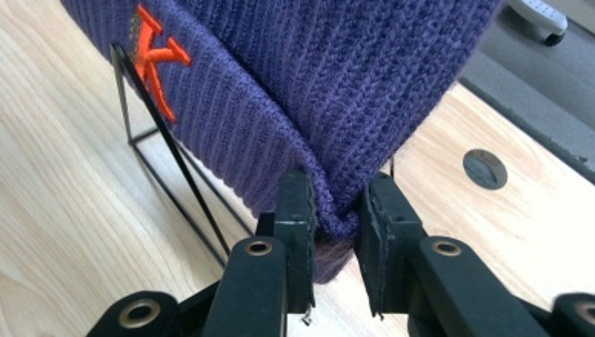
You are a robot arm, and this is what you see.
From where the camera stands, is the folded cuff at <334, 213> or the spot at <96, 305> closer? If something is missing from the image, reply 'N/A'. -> folded cuff at <334, 213>
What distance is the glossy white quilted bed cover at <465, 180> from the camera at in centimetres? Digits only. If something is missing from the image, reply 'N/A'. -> N/A
